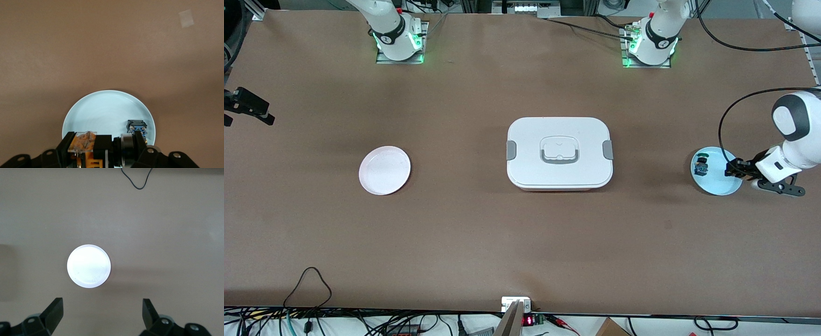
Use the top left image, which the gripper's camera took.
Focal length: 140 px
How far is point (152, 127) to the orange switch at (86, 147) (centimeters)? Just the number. 17.9
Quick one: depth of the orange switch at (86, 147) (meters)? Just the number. 0.129
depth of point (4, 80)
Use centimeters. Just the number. 26.6
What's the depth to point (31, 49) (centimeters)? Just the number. 25.9
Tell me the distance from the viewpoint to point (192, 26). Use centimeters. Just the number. 26.2
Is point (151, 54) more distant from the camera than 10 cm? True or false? true
